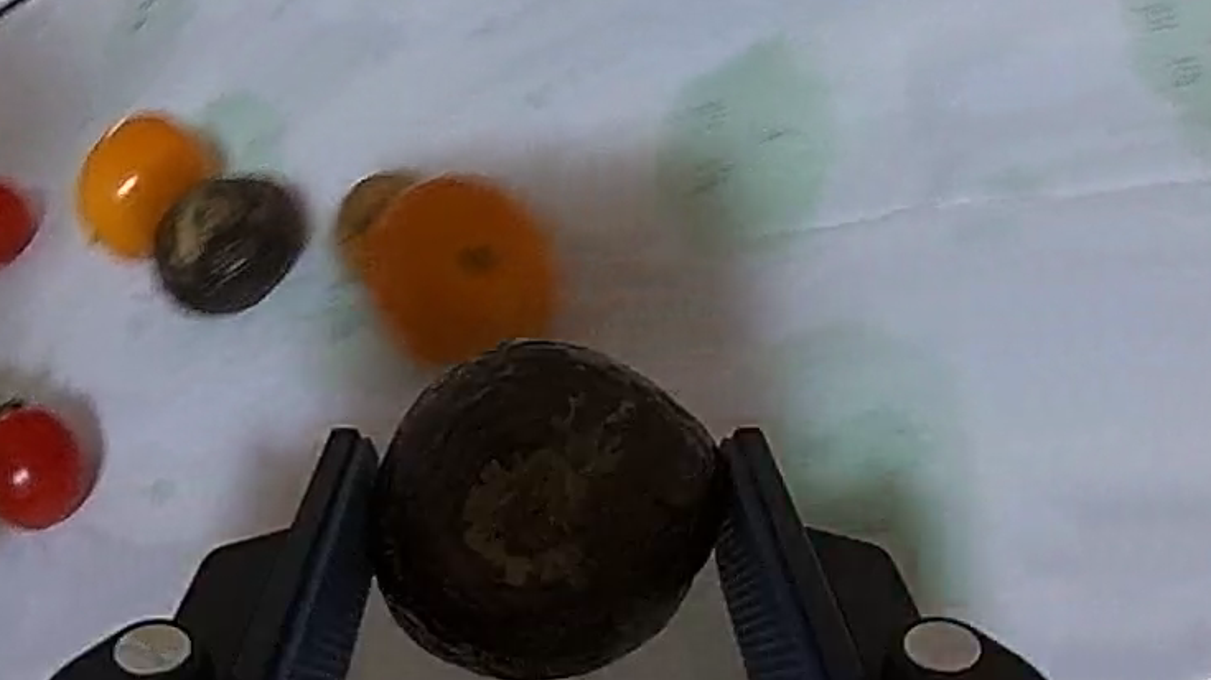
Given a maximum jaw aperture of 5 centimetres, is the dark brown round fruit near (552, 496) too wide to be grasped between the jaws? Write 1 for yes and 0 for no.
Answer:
0
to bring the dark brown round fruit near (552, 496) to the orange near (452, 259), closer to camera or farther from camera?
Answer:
farther
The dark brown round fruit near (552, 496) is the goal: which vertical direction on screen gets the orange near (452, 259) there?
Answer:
down
